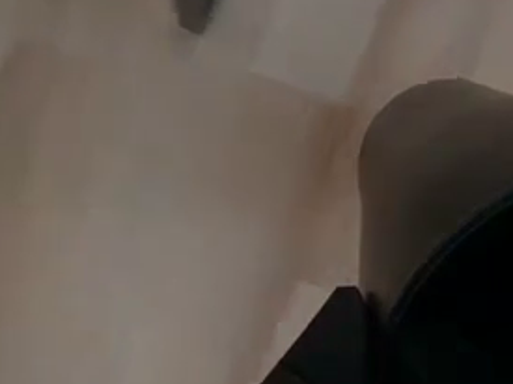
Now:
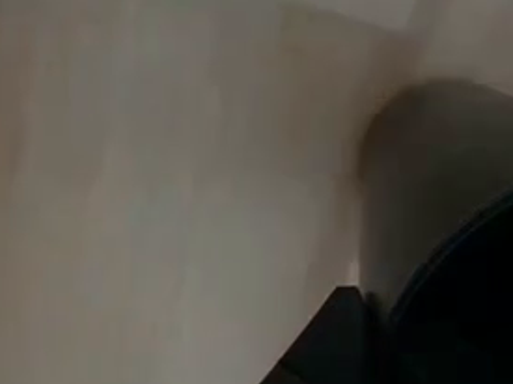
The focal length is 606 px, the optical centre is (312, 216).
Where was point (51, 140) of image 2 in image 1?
[56, 171]
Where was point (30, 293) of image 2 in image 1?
[23, 298]
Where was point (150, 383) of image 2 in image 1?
[118, 383]
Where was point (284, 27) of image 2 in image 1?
[251, 95]
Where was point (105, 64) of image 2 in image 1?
[107, 113]
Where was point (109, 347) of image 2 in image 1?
[85, 349]
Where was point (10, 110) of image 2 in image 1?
[25, 144]
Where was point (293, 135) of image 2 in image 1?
[253, 179]
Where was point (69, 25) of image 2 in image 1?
[82, 81]
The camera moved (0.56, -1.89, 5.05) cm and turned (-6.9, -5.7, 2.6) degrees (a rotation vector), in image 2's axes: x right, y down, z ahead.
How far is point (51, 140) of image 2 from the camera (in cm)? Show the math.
In image 1: (56, 171)
Lens distortion: small
Corrected for the turn = (56, 171) rotated by (6.9, 5.7, -2.6) degrees = (118, 110)
Parallax in x = 118 - 51 = 67 px
Pixels from centre = 118 - 312 = -194 px
Depth = (focal length * move right - pixels from centre * move ahead) / parallax = (606 * 0.56 - (-194) * 5.05) / 67 = (339.36 - (-979.7)) / 67 = 1319.06 / 67 = 19.7 cm
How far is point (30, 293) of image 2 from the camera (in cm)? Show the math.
In image 1: (23, 298)
Lens distortion: small
Corrected for the turn = (23, 298) rotated by (6.9, 5.7, -2.6) degrees = (98, 234)
Parallax in x = 98 - 30 = 68 px
Pixels from centre = 98 - 312 = -214 px
Depth = (focal length * move right - pixels from centre * move ahead) / parallax = (606 * 0.56 - (-214) * 5.05) / 68 = (339.36 - (-1080.7)) / 68 = 1420.06 / 68 = 20.9 cm
